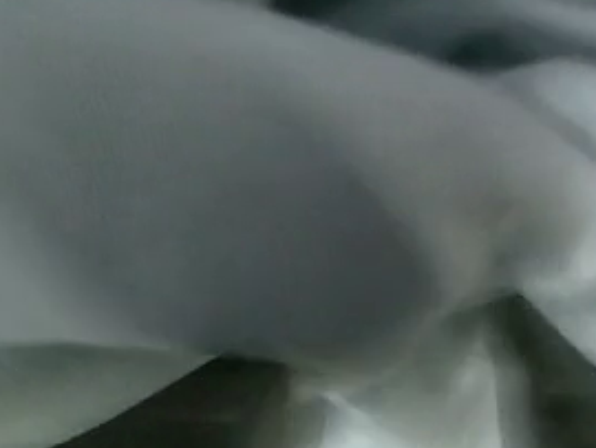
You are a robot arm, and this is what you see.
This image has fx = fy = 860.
Relative to the camera, the point at x=34, y=270 sits at a depth of 11 cm.
In the real scene, the point at x=96, y=246 and the point at x=235, y=208 are separated by 2 cm, point to point.
The distance from the camera to the point at x=166, y=402 comes out to 10 cm.
The depth at the point at x=96, y=246 is 11 cm.
Comparing how far the point at x=444, y=420 and the point at x=235, y=208 are from the camera, the nearer is the point at x=235, y=208.
The point at x=221, y=307 lies at roughly 12 cm from the camera.
